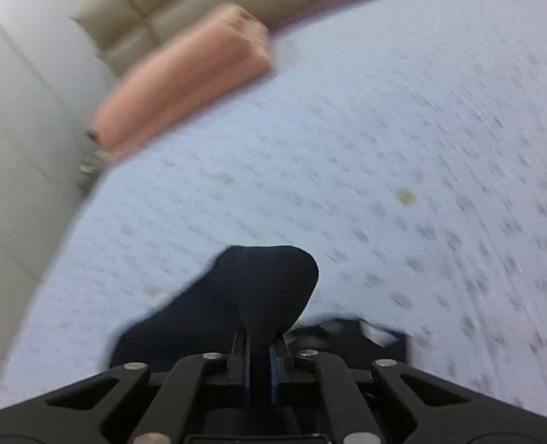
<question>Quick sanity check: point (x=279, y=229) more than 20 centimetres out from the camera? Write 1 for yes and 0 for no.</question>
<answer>1</answer>
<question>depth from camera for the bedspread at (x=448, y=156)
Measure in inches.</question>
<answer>14.0 inches</answer>
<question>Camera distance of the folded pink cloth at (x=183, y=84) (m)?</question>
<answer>0.980 metres</answer>
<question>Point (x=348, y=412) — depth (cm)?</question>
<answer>6.4 centimetres</answer>
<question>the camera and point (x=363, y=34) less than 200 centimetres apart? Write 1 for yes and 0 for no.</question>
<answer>1</answer>
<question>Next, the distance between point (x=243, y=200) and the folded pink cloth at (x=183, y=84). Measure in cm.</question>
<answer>64.7 centimetres</answer>
